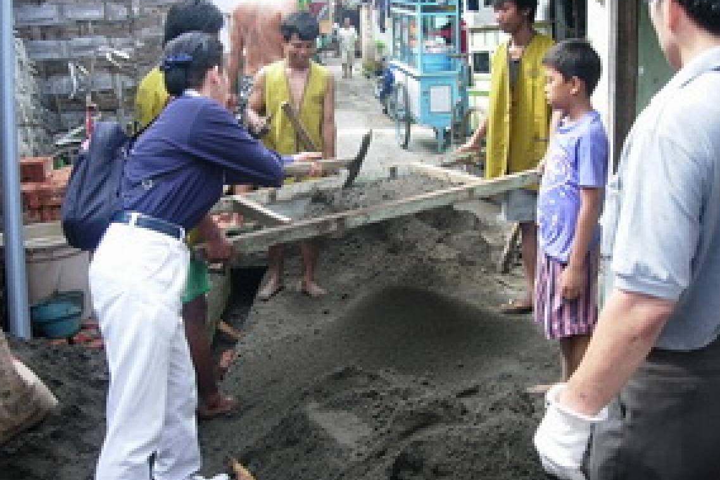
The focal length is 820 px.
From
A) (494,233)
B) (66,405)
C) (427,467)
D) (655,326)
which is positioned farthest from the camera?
(494,233)

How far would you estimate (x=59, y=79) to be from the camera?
28.2ft

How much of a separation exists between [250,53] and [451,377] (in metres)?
3.54

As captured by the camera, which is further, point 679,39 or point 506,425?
point 506,425

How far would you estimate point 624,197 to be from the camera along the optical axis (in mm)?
1925

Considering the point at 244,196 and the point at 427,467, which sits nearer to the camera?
the point at 427,467

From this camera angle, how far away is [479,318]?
5287 millimetres

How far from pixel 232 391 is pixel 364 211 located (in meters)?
1.51

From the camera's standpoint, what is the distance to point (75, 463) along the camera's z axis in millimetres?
4029

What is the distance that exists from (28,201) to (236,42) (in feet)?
7.05

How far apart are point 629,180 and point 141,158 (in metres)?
2.15

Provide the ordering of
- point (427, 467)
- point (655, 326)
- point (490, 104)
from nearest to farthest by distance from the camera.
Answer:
point (655, 326) < point (427, 467) < point (490, 104)

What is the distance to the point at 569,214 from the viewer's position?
12.2 ft

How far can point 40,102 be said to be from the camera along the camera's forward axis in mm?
8483

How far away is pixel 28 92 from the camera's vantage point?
7.99 m

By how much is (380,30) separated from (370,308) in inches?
574

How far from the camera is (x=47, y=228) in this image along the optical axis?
19.6 feet

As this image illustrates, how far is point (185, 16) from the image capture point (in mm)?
4706

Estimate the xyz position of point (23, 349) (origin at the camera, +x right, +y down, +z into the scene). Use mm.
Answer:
(-1943, 631, 4719)

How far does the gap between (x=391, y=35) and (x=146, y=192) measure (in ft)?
34.6

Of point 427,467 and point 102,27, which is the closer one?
point 427,467

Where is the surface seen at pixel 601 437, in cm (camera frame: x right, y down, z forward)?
(61, 50, 208)

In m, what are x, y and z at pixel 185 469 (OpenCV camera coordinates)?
(-0.79, 1.04, 3.69)
